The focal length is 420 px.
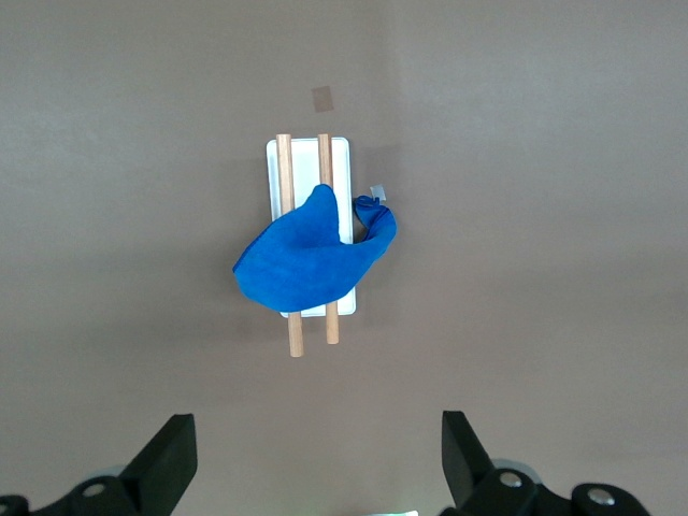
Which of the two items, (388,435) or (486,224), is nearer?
(486,224)

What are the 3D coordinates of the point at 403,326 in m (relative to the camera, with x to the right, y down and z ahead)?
(0.081, 0.092, 0.601)

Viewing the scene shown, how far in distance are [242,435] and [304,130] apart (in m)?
0.453

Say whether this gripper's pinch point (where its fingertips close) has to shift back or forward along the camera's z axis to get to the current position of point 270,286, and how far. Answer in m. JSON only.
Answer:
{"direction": "forward", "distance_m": 0.265}

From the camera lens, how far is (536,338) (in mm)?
615

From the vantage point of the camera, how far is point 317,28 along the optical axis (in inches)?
20.04

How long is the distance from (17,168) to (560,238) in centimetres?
72.8

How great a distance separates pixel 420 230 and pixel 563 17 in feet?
1.048

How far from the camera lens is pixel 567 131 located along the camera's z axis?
1.807ft

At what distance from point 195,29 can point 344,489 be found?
686 millimetres

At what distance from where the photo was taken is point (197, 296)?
1.889 ft

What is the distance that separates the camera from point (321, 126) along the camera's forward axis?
21.04 inches

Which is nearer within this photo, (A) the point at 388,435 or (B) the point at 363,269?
(B) the point at 363,269

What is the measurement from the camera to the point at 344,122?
535 millimetres

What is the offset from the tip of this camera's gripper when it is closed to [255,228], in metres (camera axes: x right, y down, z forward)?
(-0.113, -0.108, 0.395)

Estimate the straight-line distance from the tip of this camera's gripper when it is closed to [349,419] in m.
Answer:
0.498

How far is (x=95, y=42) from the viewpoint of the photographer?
501 mm

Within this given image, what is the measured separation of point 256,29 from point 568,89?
15.95 inches

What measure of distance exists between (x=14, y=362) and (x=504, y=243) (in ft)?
2.327

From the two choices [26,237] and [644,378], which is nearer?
[26,237]

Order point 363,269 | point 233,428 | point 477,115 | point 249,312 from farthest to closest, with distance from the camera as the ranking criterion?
point 233,428
point 249,312
point 477,115
point 363,269

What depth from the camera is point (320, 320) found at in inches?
23.33

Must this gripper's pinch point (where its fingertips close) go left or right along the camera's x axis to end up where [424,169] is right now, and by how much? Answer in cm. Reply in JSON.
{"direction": "right", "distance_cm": 11.2}

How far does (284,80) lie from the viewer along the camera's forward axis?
1.707 feet

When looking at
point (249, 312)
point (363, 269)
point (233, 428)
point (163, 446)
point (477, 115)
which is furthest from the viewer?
point (233, 428)

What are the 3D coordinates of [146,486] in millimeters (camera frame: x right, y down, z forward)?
(-56, 62, 115)

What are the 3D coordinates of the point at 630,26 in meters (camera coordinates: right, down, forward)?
(0.360, -0.300, 0.525)
